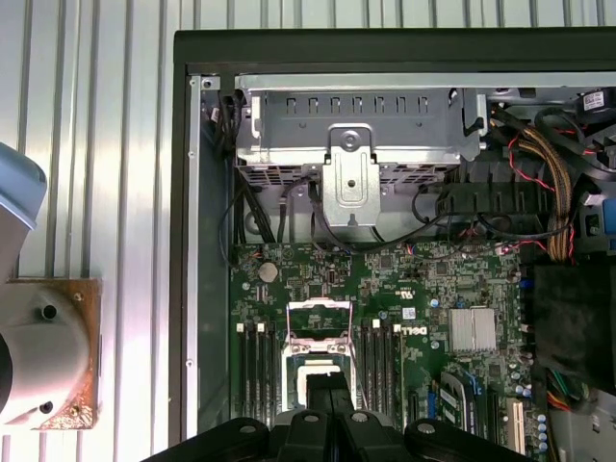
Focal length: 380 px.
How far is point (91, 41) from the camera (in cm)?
44.7
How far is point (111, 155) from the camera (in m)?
0.433
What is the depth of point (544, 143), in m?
0.299
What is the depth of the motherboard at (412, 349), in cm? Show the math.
Actual size ~ 30.6 cm
Opposite edges: (229, 346), (526, 351)
Size in the image = sqrt((526 - 229)**2 + (351 - 346)**2) = 297 px
Depth = focal length * actual size / size in the image = 380 * 30.6 / 297 = 39.2 cm
